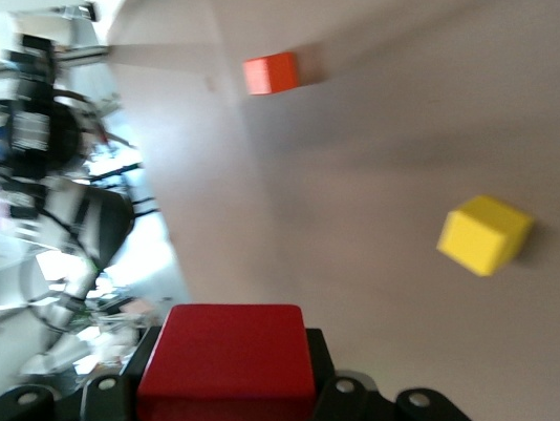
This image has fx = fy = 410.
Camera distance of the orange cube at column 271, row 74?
Approx. 54.3cm.
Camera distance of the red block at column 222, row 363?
Approx. 12.1cm.
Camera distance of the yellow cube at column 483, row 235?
Approx. 35.7cm.
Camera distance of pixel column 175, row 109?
Approx. 95.1cm.
